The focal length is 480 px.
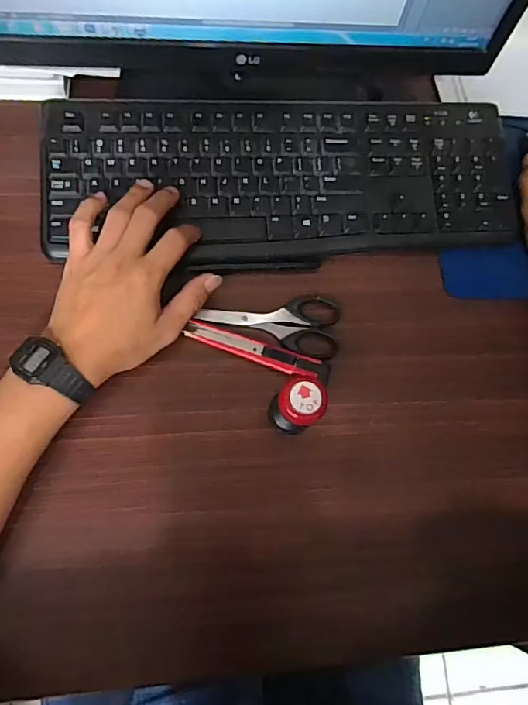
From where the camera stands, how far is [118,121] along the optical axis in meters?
0.435

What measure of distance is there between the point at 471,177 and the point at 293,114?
0.601ft

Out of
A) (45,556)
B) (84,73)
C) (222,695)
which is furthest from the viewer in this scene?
(222,695)

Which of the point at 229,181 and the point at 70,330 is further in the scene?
the point at 229,181

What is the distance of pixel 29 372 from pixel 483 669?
1266 mm

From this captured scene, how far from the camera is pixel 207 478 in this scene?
400 mm

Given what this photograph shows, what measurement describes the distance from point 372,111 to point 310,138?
69mm

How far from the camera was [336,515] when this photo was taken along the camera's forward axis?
401mm

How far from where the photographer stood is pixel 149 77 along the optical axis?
47.6 centimetres

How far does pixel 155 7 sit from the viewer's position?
36.1cm

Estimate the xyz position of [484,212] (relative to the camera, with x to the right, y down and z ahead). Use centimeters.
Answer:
(21.1, -13.4, 45.9)

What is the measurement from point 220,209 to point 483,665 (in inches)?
48.76

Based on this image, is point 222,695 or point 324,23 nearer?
point 324,23

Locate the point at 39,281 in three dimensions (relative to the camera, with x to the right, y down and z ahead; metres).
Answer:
(-0.199, -0.063, 0.424)

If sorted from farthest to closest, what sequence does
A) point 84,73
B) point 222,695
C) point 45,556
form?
point 222,695 > point 84,73 > point 45,556

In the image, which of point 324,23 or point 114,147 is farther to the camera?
point 114,147

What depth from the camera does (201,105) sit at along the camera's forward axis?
446mm

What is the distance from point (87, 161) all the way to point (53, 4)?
0.372 feet

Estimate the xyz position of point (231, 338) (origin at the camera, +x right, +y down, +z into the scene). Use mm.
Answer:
(-29, -13, 419)

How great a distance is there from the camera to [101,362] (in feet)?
1.205

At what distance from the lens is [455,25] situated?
0.391 m

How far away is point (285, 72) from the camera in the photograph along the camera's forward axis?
0.480 metres

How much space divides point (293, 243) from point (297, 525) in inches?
9.73
